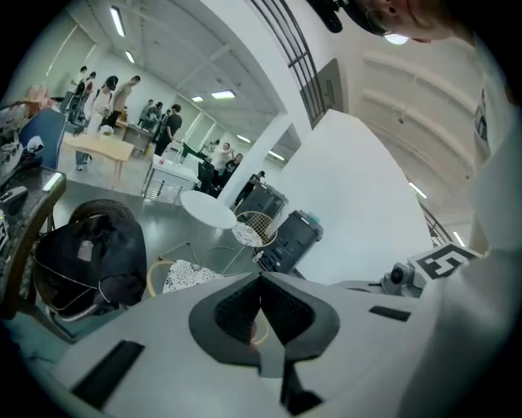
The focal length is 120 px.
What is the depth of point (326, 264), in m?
2.309
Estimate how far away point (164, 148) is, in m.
2.933
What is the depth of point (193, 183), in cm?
183.7
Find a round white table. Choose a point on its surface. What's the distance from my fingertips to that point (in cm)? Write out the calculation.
Where the fingertips would meet: at (269, 267), depth ≈ 11.0 cm
Round white table: at (208, 210), depth ≈ 91.4 cm
Ahead = object depth - fingertip depth = 91.4 - 11.0 = 80.4 cm
Right of the fingertips ≈ -41.8 cm
Down from the fingertips ≈ -6.1 cm
Straight-line distance = √(ahead² + right² + down²) = √(80.4² + (-41.8)² + (-6.1)²) = 90.8 cm
